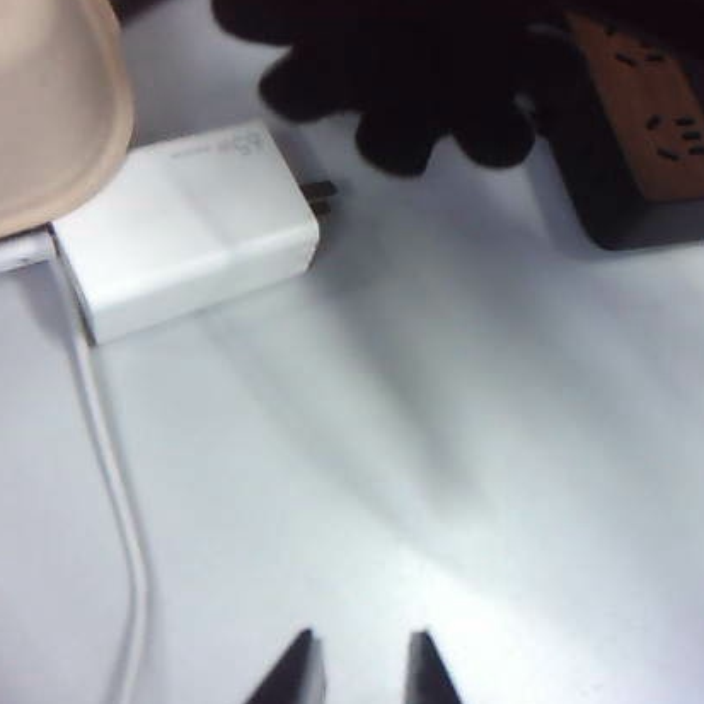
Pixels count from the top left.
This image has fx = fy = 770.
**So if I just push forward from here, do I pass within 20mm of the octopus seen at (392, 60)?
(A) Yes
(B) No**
B

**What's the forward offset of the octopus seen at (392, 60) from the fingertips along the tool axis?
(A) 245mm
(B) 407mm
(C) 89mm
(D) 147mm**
D

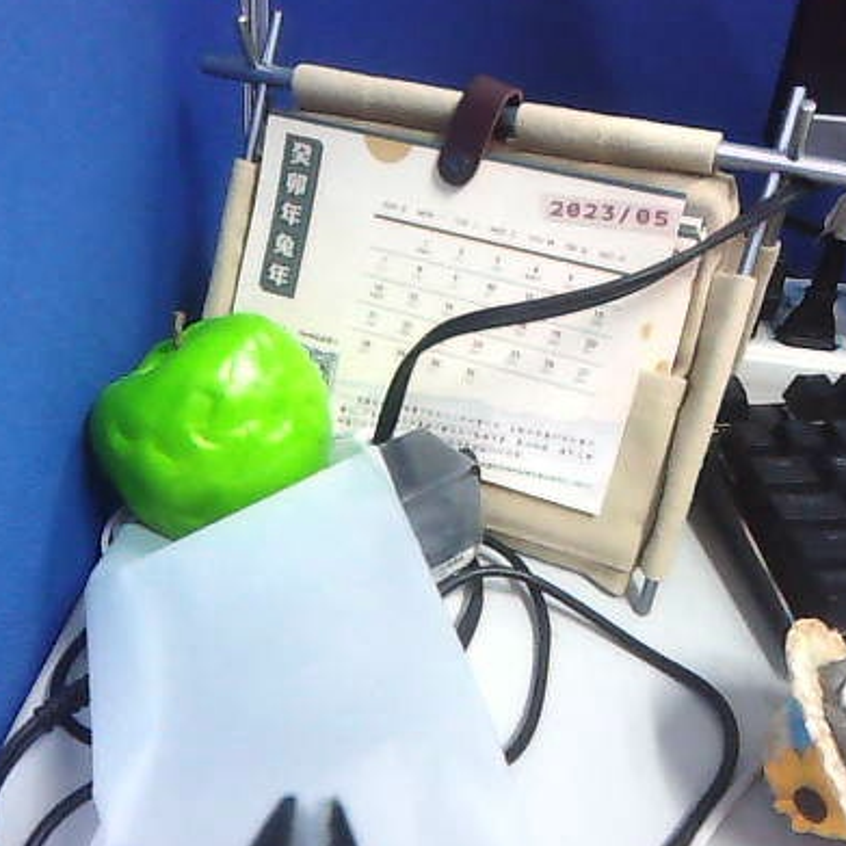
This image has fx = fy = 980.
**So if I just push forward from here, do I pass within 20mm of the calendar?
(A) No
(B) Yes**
A

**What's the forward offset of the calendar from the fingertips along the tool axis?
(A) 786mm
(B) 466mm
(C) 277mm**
C

